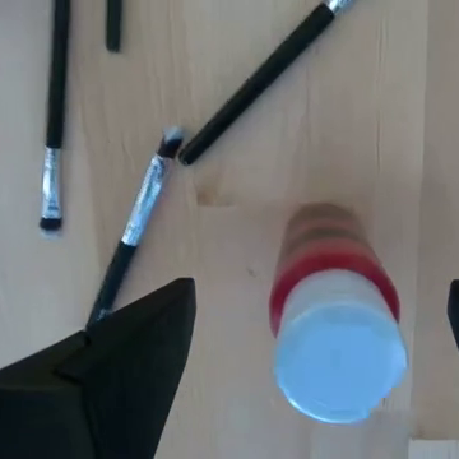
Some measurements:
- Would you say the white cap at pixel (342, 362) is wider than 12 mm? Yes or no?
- Yes.
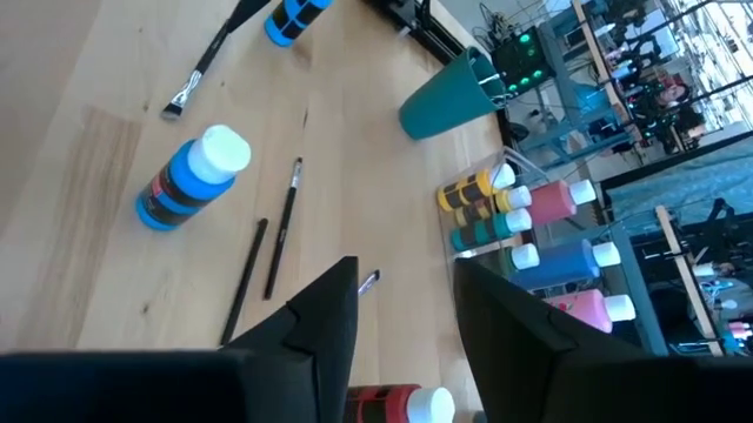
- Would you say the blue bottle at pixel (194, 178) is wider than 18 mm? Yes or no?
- Yes.
